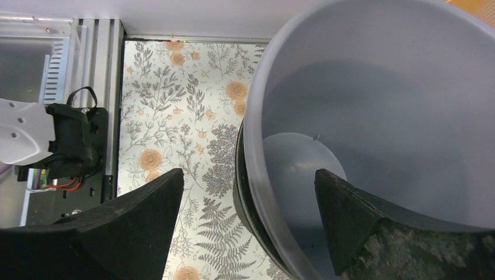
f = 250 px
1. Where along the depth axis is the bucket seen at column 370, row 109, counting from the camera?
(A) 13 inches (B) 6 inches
A
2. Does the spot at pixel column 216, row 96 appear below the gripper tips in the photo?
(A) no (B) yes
A
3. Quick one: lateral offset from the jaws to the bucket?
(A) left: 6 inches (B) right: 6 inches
B
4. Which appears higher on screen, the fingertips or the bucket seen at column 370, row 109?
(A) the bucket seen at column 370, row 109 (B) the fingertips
A
